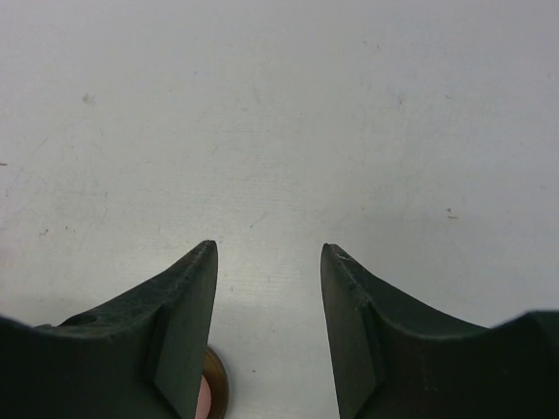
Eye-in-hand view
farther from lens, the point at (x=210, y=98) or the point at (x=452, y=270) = point at (x=210, y=98)
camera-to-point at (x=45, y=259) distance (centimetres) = 41.9
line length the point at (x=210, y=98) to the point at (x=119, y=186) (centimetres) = 15.0
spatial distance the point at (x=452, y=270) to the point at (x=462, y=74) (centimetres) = 23.0
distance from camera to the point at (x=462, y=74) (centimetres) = 44.3
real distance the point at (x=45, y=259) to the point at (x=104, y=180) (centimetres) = 10.8
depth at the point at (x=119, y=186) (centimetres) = 43.8
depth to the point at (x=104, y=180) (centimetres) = 44.1
